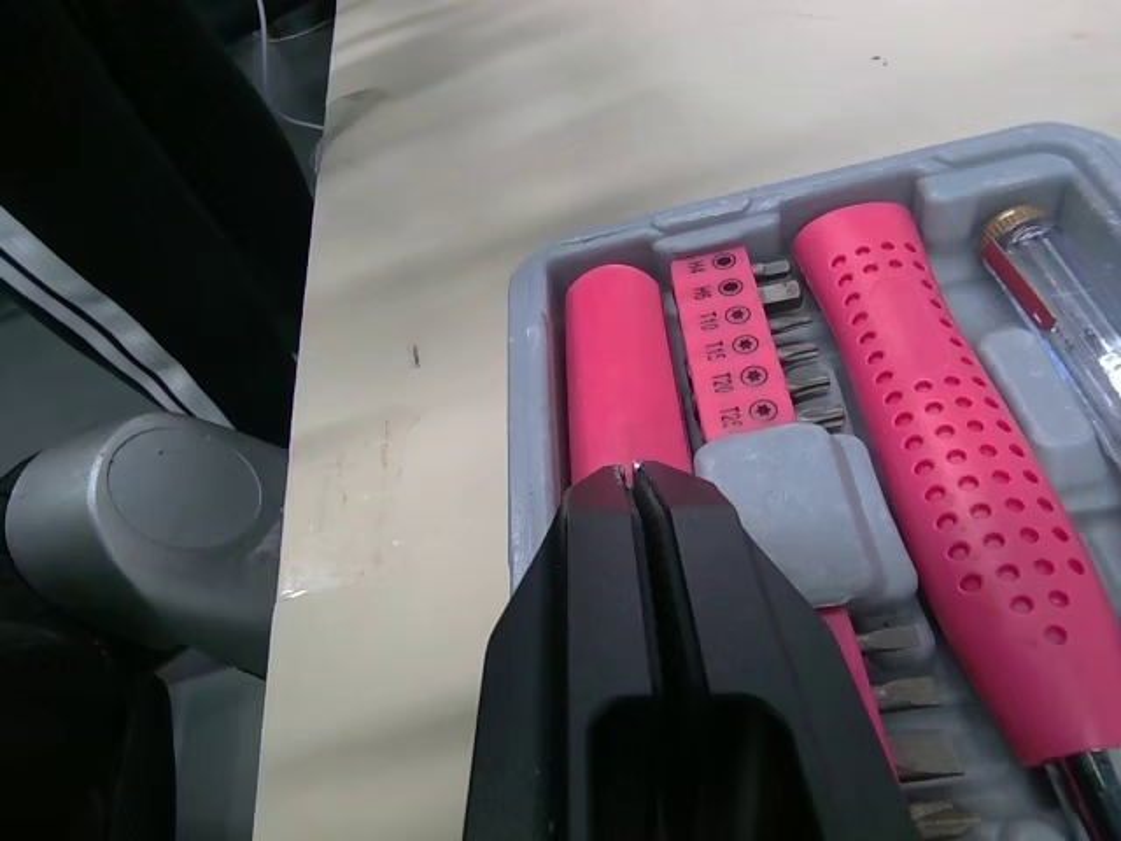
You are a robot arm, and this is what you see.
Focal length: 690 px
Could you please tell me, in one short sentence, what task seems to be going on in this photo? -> The gripper seems to be reaching towards a tool set in a grey case, perhaps to pick up one of its pieces.
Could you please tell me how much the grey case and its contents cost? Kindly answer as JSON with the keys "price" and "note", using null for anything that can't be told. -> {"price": null, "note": "The price can't be told from the photo."}
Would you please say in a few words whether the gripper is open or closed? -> Closed, or very nearly so.
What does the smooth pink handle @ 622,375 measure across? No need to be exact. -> Around 2 cm.
